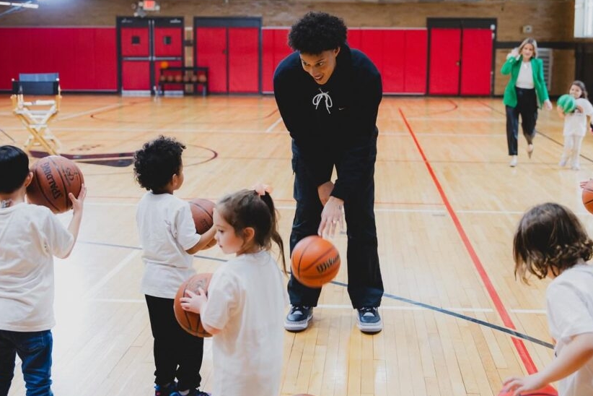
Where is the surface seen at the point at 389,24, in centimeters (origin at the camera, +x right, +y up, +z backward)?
(274, 506, -2220)

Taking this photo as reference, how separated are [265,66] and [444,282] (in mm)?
18428

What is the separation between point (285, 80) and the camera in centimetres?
371

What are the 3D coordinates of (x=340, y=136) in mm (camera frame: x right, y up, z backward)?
(222, 310, -3867)

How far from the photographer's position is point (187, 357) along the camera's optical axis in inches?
126

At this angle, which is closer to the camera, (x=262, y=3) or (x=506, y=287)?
(x=506, y=287)

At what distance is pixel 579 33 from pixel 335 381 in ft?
63.1

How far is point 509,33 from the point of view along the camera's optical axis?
72.0 ft

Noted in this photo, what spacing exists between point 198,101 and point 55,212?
705 inches

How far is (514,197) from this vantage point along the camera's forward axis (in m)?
8.07

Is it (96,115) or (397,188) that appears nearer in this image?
(397,188)

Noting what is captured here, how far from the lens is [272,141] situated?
12501 mm

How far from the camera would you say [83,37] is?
75.7 feet

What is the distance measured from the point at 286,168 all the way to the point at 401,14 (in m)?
13.6

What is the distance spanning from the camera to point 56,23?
22945mm

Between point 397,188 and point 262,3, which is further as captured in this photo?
point 262,3

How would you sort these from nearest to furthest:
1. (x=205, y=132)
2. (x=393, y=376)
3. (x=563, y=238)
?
(x=563, y=238) < (x=393, y=376) < (x=205, y=132)

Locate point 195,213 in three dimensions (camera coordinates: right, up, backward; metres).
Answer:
(-0.45, -0.07, -3.42)

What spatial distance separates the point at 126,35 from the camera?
906 inches

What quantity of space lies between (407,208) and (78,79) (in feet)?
58.6

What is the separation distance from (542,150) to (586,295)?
10.00m

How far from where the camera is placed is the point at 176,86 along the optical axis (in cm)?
2291

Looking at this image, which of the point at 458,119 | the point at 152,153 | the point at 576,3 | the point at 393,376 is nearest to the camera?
the point at 152,153
